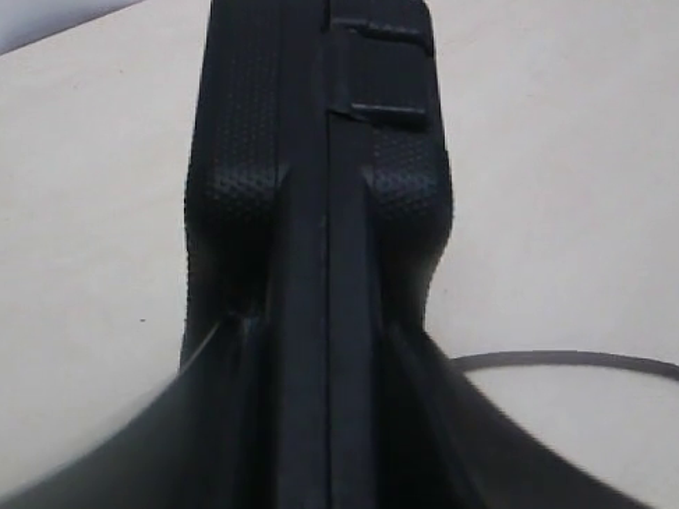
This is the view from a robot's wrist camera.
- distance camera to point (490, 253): 40.5cm
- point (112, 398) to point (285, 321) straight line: 24.9cm
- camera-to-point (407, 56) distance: 14.6cm
